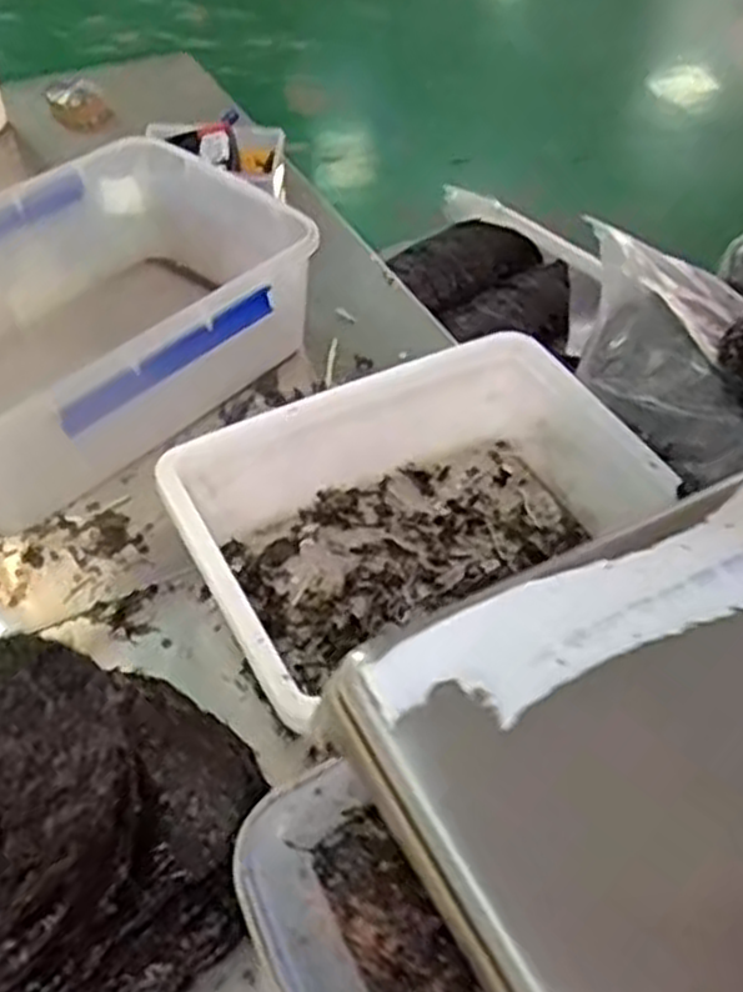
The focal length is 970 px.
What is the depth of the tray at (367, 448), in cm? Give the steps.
Endpoints: (219, 612), (583, 382)
Real size ≈ 36.7 cm
Apparent size = sqrt((583 - 219)^2 + (612 - 382)^2) = 431 px
Depth = focal length * real size / apparent size = 970 * 36.7 / 431 = 82.6 cm
